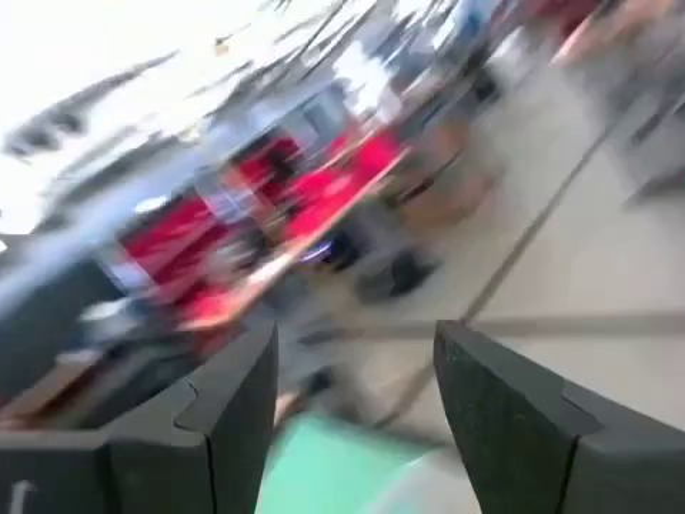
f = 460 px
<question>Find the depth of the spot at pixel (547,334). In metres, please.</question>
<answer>1.95 m</answer>
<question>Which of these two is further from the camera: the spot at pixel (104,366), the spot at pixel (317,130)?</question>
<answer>the spot at pixel (317,130)</answer>
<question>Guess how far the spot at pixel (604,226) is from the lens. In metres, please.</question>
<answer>2.36 m</answer>
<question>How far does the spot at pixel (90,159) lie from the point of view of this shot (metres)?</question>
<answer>3.73 m</answer>
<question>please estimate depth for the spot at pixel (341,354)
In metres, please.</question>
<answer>3.03 m</answer>
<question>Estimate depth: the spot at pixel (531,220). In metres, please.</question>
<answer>2.91 m</answer>
